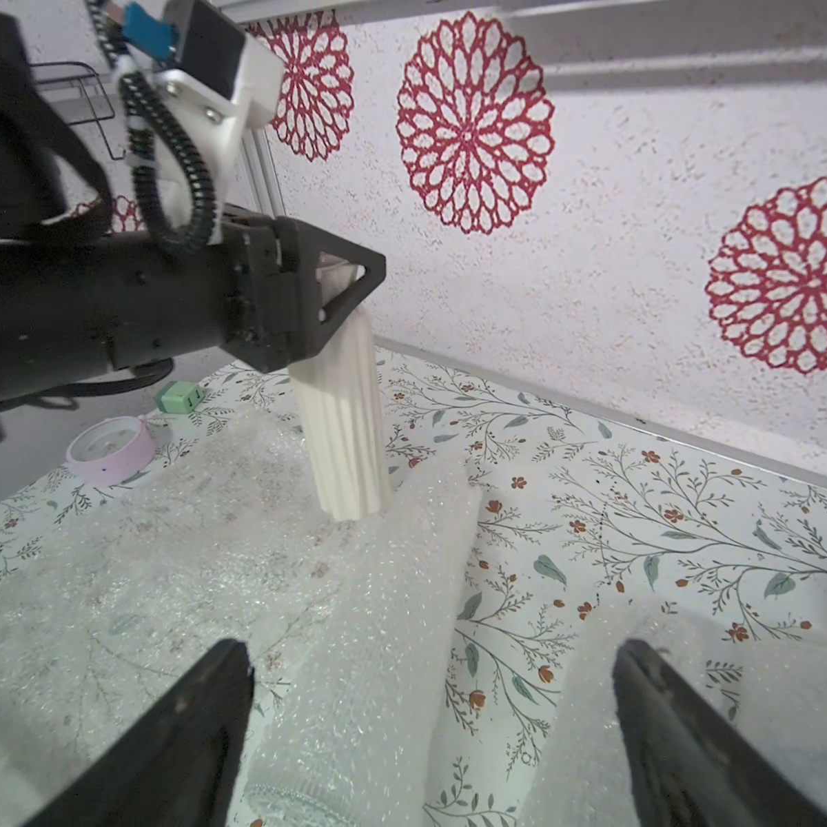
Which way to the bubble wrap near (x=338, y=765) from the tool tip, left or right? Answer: Left
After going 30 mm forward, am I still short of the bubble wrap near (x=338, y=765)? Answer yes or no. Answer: Yes
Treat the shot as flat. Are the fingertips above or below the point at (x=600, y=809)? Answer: Above
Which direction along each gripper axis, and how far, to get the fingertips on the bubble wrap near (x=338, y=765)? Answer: Left 50 mm, down 179 mm, forward 76 mm
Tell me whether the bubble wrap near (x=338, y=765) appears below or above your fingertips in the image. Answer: Below
